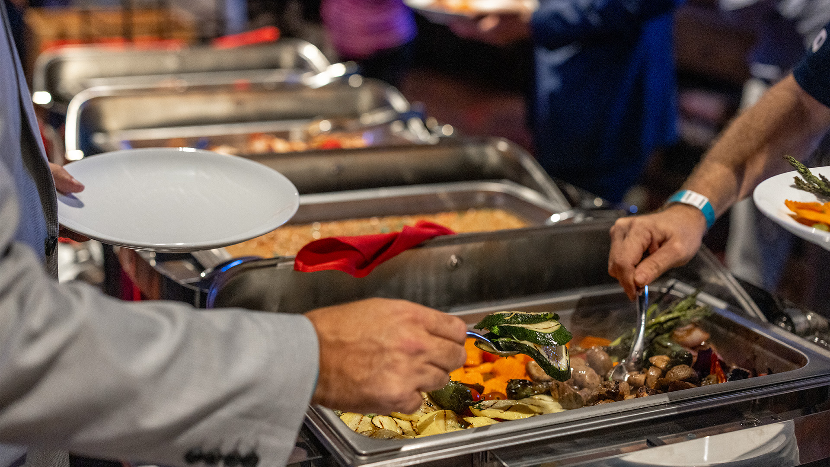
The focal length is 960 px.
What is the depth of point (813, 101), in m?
0.998
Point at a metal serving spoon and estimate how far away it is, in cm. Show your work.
Pixel: (636, 343)
Opposite edges: (622, 381), (647, 286)
Size in pixels = sqrt((647 - 622)**2 + (381 - 286)**2) = 98 px
Real size ~ 9.8 cm
Distance = focal length * real size / size in pixels = 960 * 9.8 / 98 = 96.0 cm
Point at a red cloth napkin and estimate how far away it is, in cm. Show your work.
Pixel: (363, 250)
Opposite edges: (294, 265), (451, 230)
Size in pixels = sqrt((451 - 294)**2 + (265 - 230)**2) = 161 px
Real size ~ 17.1 cm
Distance = focal length * real size / size in pixels = 960 * 17.1 / 161 = 102.0 cm
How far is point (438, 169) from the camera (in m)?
1.517
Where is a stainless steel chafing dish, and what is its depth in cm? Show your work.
Pixel: (381, 194)
Opposite edges: (122, 257), (534, 161)
Size in pixels = sqrt((534 - 122)**2 + (257 - 161)**2) = 423 px
Real size ~ 64.1 cm
Distance = focal length * real size / size in pixels = 960 * 64.1 / 423 = 145.5 cm
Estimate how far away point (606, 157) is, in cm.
178.1
